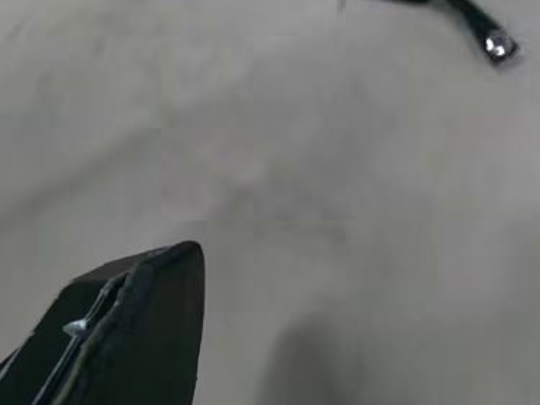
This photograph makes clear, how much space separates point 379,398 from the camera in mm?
115

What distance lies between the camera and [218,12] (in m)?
0.200

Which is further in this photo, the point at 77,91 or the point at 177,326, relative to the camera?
the point at 77,91

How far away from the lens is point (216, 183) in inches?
6.11

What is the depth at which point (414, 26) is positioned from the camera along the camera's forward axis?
0.182 metres

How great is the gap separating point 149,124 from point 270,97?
3.7cm

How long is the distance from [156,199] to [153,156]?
1.6cm

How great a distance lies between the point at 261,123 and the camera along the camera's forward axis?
6.55 inches

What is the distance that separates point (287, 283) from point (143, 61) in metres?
0.097

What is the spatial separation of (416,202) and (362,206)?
0.014 meters

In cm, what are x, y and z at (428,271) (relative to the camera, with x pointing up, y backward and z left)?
(-1.6, -13.1, -3.8)

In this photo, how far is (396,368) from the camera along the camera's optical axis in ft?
0.389

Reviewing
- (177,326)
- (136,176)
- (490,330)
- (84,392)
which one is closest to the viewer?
(84,392)

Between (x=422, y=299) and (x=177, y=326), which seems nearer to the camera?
(x=177, y=326)

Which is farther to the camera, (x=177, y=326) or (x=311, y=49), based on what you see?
(x=311, y=49)

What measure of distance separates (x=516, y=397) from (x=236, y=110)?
0.108 metres

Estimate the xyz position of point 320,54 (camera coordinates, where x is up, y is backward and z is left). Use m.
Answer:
(0.047, -0.180, -0.016)

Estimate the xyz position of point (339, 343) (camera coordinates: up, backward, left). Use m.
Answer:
(-0.031, -0.125, -0.016)

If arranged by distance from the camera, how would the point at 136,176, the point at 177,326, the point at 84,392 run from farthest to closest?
the point at 136,176, the point at 177,326, the point at 84,392

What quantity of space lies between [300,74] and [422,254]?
7.3 centimetres

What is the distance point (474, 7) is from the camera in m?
0.180

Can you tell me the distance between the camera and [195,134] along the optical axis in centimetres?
16.7

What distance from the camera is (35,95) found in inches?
7.35
